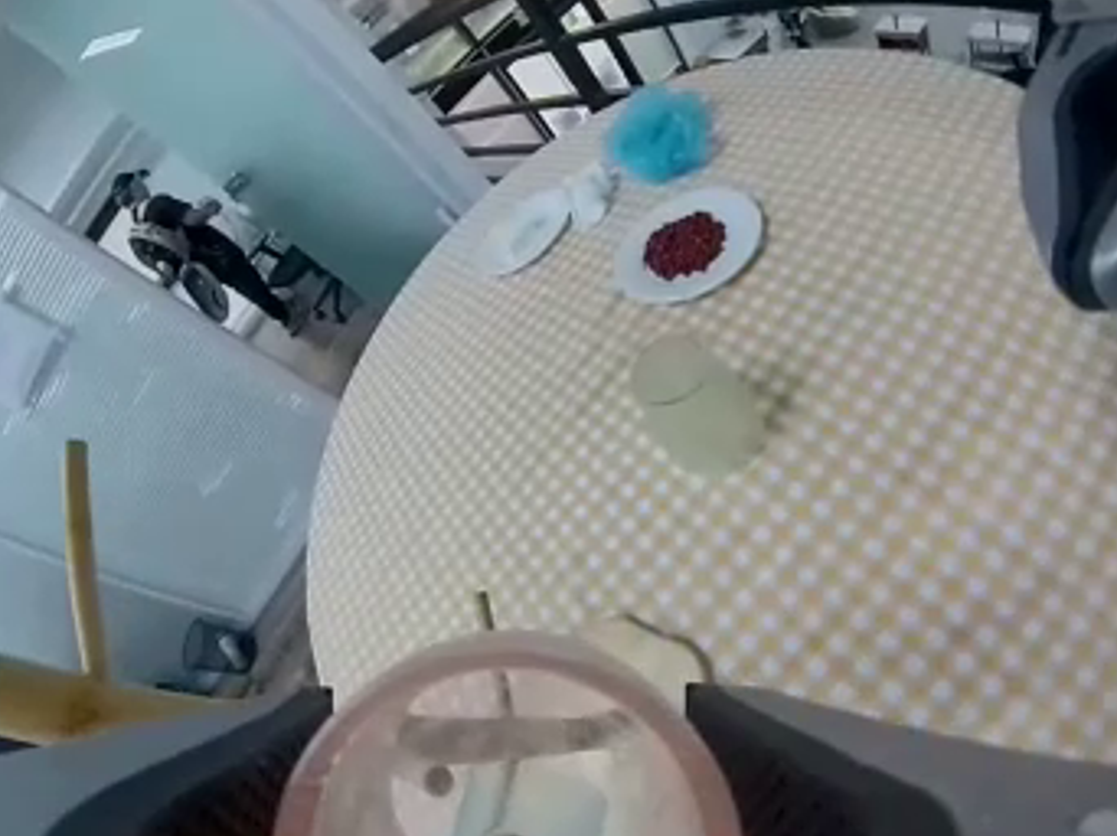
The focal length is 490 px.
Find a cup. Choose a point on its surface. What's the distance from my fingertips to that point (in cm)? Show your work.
Where the fingertips would meet: pixel (554, 677), depth ~ 11.0 cm
Cup: pixel (700, 406), depth ~ 29.6 cm
Forward = object depth - fingertip depth = 29.6 - 11.0 = 18.6 cm
Right of the fingertips ~ 10.4 cm
Down from the fingertips ~ -8.1 cm
Straight-line distance = sqrt(forward**2 + right**2 + down**2) = sqrt(18.6**2 + 10.4**2 + (-8.1)**2) = 22.8 cm
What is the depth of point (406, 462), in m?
0.59
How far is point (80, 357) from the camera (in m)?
1.32
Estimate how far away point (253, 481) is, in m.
1.89
